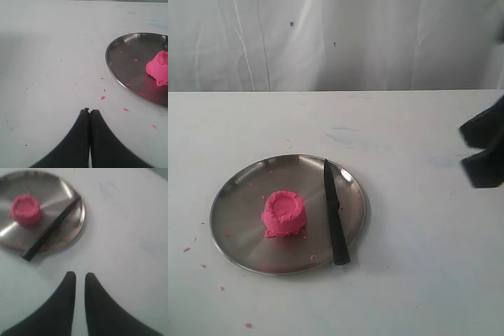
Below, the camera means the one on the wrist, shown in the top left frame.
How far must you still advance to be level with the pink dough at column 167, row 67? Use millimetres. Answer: Estimated 213 mm.
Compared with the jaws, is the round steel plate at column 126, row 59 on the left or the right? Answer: right
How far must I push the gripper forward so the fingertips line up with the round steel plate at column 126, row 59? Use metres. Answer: 0.287 m.
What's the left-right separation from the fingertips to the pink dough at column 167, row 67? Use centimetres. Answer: From here, 14.9 cm to the right.
